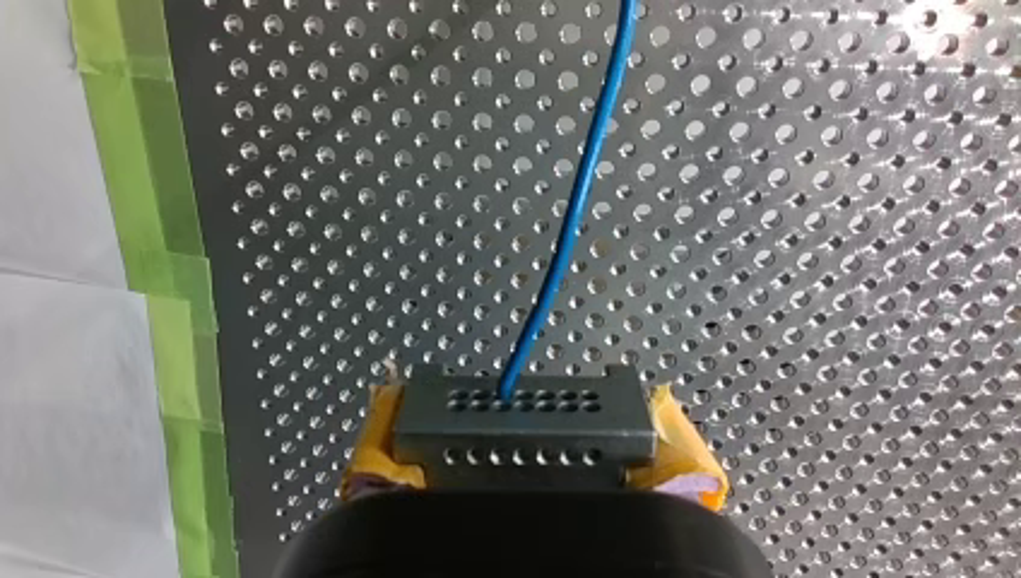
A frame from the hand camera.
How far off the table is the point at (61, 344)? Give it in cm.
0.0
